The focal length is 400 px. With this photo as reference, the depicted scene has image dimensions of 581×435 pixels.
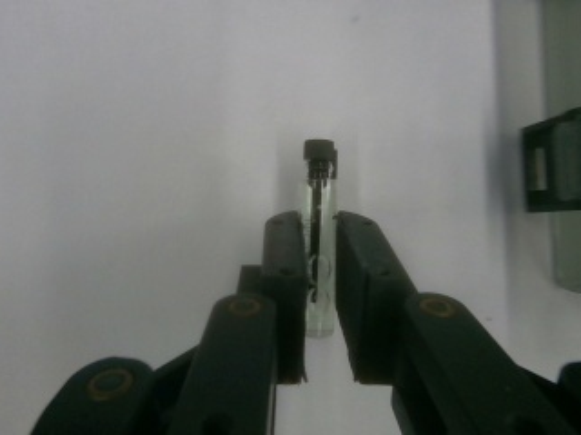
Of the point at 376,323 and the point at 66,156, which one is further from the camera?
the point at 66,156

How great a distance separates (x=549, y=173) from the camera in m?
0.114

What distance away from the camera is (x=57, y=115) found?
0.392ft

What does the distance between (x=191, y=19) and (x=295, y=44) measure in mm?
33

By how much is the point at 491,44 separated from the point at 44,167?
0.483 feet

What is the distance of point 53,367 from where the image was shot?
0.119 metres

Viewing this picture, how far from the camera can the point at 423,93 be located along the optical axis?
0.127 metres

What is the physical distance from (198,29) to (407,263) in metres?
0.099

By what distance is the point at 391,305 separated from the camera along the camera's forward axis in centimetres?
7.1

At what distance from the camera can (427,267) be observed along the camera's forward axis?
0.416 ft

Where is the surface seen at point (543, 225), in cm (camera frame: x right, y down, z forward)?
(8.2, 0.3, 12.9)

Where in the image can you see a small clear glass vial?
[316, 245]

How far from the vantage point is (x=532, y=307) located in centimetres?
13.0

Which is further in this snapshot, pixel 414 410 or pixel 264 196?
pixel 264 196

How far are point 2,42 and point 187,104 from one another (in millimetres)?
60

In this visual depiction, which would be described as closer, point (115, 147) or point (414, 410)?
point (414, 410)

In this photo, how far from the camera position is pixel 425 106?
0.127 metres

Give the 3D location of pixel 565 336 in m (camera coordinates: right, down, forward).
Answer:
(0.090, 0.039, 0.130)
